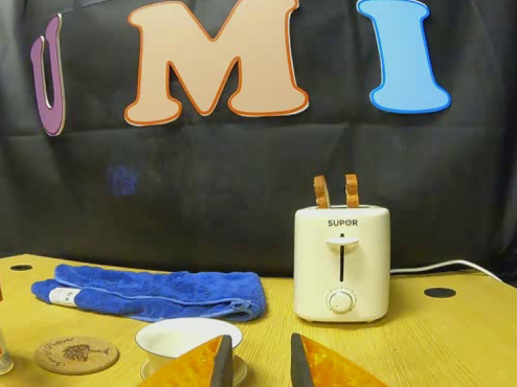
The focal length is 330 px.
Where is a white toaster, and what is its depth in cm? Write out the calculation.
Pixel: (341, 234)
Edge pixels: (294, 263), (388, 263)
Size in the image = 388 - 294 = 94 px
Physical size ≈ 11.9 cm
Depth = focal length · physical size / size in the image = 330 · 11.9 / 94 = 41.8 cm
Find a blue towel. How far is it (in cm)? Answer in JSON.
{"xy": [151, 297], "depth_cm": 43.9}
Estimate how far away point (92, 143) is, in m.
0.657
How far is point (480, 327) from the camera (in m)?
0.322
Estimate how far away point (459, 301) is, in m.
0.428
